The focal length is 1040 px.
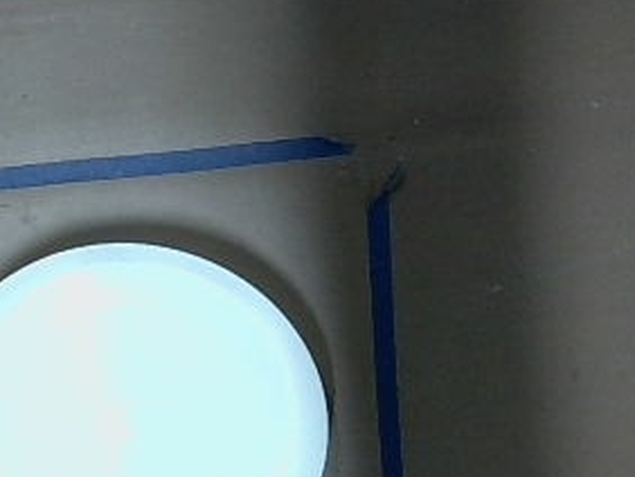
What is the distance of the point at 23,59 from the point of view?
17.16 inches

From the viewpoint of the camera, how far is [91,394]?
47.5 centimetres

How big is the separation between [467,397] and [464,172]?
0.350 feet

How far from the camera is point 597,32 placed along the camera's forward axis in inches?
17.77

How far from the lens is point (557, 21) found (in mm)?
449

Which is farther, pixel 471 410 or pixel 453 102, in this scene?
pixel 471 410

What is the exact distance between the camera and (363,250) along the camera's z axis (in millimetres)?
470

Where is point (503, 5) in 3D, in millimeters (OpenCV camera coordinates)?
(76, -96, 445)

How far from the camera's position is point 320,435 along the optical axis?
47.7cm

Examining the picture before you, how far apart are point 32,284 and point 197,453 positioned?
11.3 centimetres

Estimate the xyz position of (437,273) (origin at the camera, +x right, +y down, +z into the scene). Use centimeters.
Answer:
(5.3, 1.6, 47.5)

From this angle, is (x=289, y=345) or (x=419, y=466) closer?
(x=289, y=345)

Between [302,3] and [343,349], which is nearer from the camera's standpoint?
[302,3]

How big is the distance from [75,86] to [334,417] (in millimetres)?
193

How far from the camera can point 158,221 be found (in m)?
0.460

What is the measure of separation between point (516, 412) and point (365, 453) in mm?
72

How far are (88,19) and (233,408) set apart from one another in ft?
0.615

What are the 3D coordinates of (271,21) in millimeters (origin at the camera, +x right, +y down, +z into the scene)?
(-20, -91, 440)

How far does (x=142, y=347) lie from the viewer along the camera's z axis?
47.0cm

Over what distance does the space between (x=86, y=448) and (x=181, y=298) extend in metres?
0.090

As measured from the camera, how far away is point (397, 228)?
0.468 m
